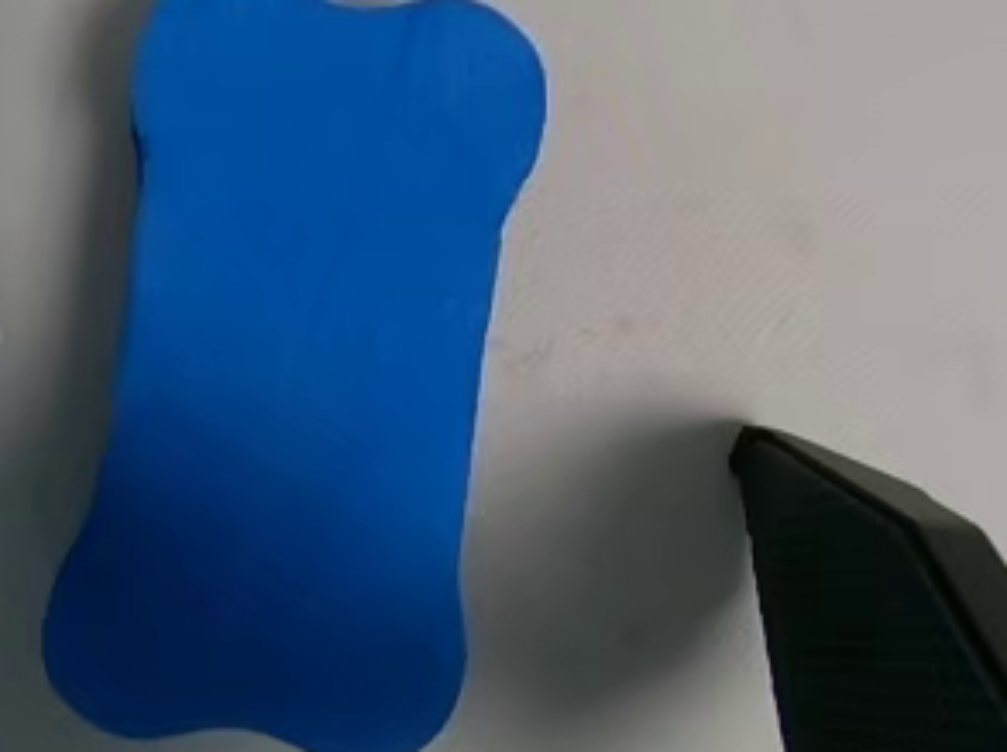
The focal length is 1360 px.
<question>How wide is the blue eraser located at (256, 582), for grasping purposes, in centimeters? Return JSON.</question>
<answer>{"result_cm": 3.8}</answer>
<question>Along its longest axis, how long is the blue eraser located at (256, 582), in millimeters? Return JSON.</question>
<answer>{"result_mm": 77}</answer>
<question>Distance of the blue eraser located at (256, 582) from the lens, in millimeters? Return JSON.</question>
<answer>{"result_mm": 143}</answer>
